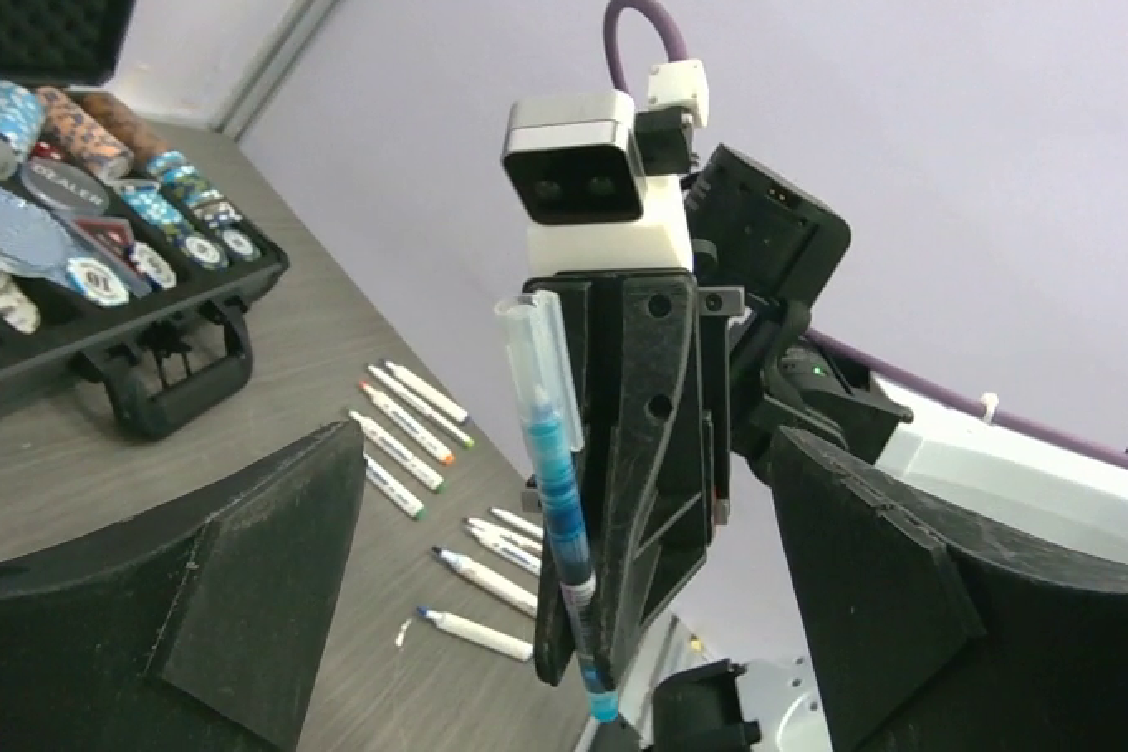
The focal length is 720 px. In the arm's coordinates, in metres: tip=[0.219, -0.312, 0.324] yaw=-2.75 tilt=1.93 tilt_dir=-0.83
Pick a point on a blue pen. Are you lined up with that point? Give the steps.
Blue pen: at (532, 313)
Where the gripper would land if lowered straight down: below the picture
Offset right in the picture ≈ -0.021 m
Offset up in the picture ≈ 0.018 m
Picture right, in the arm's axes = (cos(yaw), sin(yaw)) = (cos(-2.75), sin(-2.75)) = (-0.924, -0.382)
Picture up, in the arm's axes = (-sin(yaw), cos(yaw)) = (0.382, -0.924)
Move = offset right × picture right + offset up × picture up = -0.021 × (-0.924, -0.382) + 0.018 × (0.382, -0.924) = (0.026, -0.009) m
Goal = tip + move = (0.219, -0.312) + (0.026, -0.009) = (0.245, -0.321) m
Length of the move = √(0.026² + (-0.009)²) = 0.028 m
Lined up (within 0.02 m)? 0.028 ≥ 0.02, so no
